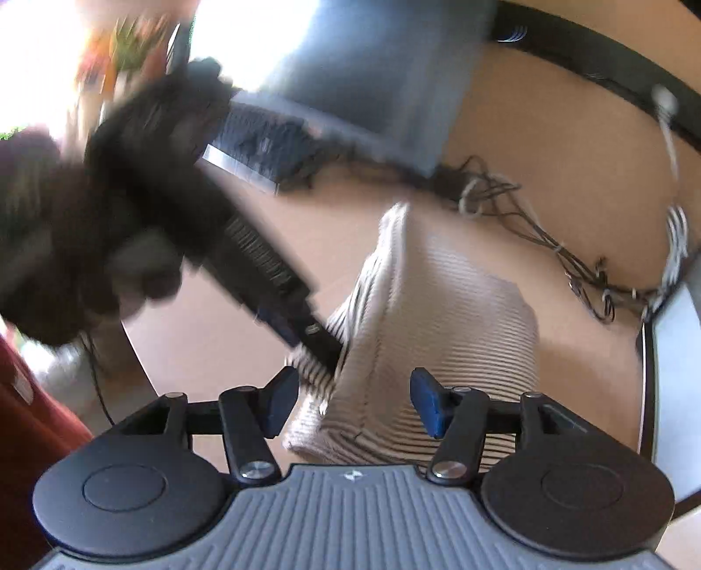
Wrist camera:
distance camera point column 215, row 354
I need it in m. Digits only. -> 0.254
Guess how far point column 444, row 74 is from the lens. I need it in m. Digits only. -> 0.294
Out of point column 456, row 197 and point column 575, row 258, which is closer in? -> point column 575, row 258
Let me know how far beyond point column 575, row 369 point column 305, row 211 sits along the viewing direction. I need it in m. Digits only. -> 0.140
Find the depth of point column 483, row 182. I need it in m. Digits only. -> 0.498
